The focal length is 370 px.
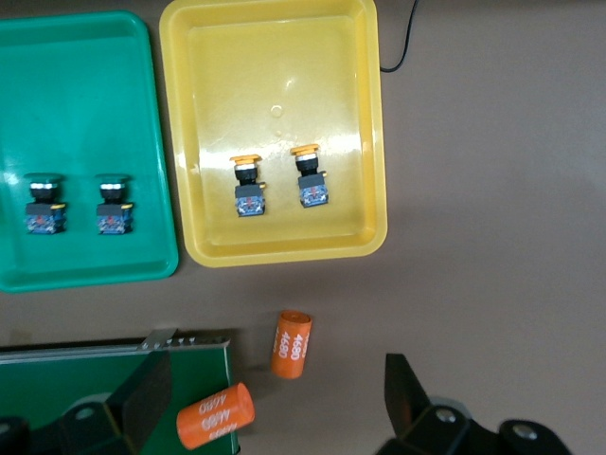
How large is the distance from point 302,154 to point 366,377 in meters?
0.33

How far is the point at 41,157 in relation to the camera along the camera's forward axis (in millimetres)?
488

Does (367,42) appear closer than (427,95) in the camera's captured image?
Yes

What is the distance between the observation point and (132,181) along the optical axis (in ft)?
1.62

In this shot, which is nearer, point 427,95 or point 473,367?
point 427,95

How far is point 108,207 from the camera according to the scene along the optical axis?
469 mm

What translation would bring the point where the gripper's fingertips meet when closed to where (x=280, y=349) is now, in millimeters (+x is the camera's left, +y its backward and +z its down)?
(22, -328, 102)

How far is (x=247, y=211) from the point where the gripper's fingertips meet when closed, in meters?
0.33

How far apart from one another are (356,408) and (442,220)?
0.30 m

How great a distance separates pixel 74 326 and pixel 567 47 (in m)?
0.78

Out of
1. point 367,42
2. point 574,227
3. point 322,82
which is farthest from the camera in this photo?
point 574,227

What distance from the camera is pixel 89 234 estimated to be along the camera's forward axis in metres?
0.50

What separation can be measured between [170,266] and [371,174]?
0.961 feet

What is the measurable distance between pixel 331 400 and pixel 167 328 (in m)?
0.26

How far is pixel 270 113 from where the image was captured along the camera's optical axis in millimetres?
484

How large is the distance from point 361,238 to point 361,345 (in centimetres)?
15.8

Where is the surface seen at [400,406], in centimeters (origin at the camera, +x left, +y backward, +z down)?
(-3.2, -12.4, 6.0)

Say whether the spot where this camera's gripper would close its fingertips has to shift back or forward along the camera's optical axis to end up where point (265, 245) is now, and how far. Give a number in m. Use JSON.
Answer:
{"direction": "forward", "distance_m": 0.340}

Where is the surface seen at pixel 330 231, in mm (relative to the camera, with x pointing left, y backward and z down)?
(-35, -510, 4)

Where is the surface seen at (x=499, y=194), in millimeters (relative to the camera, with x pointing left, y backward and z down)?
(-268, -504, -47)

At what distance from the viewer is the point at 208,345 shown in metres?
0.46

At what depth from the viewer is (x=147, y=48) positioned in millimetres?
451

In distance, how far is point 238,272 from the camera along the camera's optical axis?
0.51 m

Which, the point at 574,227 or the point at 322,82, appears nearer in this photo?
the point at 322,82

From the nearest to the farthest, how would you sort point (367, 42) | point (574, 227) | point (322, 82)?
point (367, 42), point (322, 82), point (574, 227)

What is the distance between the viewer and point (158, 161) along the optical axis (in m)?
0.47

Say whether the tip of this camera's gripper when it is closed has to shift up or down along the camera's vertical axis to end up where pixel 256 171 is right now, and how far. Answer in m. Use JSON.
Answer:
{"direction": "up", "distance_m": 0.135}
